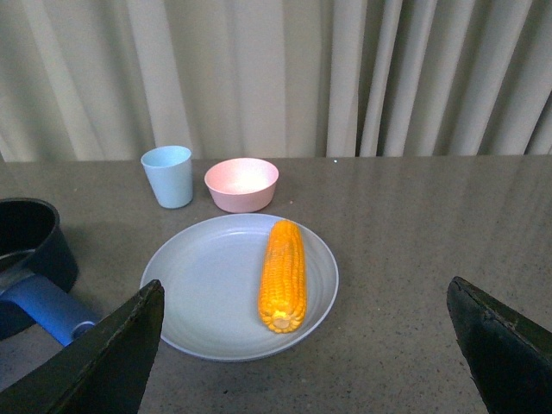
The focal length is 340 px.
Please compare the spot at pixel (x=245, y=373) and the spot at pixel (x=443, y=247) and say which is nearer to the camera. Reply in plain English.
That would be the spot at pixel (x=245, y=373).
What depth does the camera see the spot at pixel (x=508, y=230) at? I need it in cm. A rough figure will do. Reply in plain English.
Depth: 50 cm.
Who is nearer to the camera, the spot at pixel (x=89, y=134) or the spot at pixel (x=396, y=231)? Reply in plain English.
Going with the spot at pixel (x=396, y=231).
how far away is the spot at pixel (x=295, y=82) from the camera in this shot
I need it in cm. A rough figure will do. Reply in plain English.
It's 63 cm away.
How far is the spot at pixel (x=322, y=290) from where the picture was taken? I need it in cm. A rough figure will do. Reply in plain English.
That's 39 cm.
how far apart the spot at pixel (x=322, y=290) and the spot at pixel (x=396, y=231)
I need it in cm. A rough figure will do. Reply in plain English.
Estimated: 18 cm.
